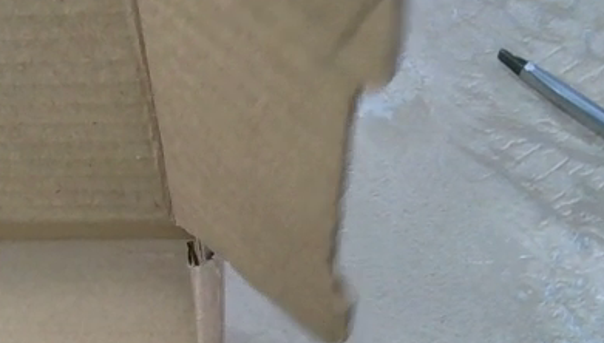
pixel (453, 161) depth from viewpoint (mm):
231
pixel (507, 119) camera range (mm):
232
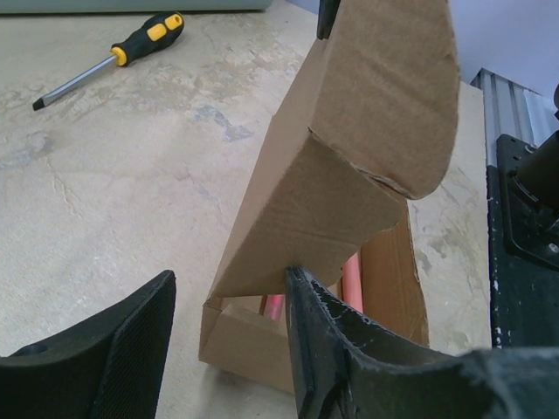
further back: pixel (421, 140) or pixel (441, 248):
pixel (441, 248)
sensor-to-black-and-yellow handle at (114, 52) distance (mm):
343
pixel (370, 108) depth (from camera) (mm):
102
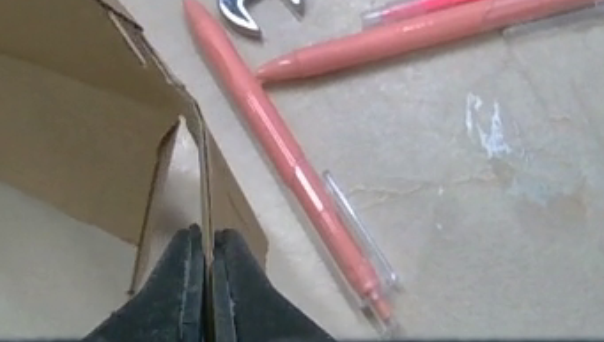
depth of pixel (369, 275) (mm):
257
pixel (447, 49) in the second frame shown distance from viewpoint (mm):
96
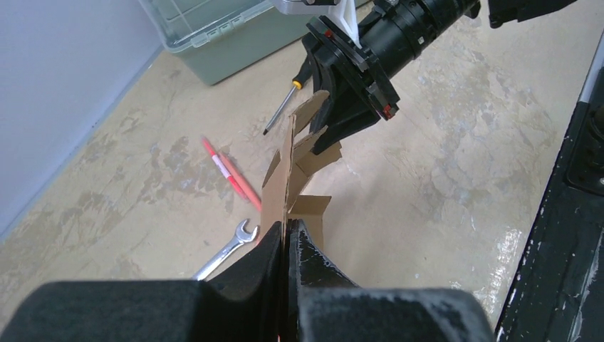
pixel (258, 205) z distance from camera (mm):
440
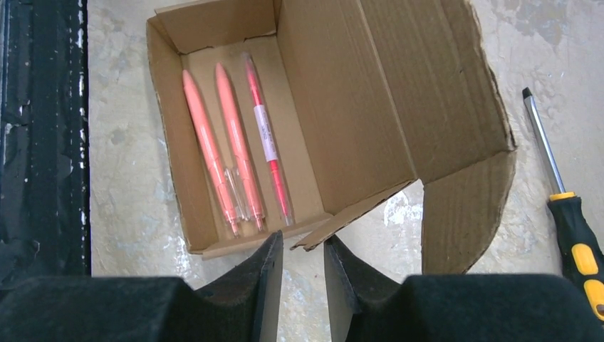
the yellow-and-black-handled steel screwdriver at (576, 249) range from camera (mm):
237
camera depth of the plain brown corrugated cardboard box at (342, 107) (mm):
175
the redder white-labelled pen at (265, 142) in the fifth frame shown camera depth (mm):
254
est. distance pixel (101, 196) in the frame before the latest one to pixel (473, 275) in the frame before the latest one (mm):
573
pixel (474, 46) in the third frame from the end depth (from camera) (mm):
287
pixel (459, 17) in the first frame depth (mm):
239
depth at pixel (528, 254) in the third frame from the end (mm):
262
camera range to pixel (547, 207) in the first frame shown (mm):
226
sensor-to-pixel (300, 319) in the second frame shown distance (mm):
123
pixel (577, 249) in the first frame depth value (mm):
222
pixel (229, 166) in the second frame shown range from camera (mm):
311
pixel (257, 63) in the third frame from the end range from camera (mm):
294
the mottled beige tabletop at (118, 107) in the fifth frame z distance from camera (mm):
262
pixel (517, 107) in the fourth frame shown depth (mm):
437
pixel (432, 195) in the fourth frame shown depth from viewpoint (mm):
412
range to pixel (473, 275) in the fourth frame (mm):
367
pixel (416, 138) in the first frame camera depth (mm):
234
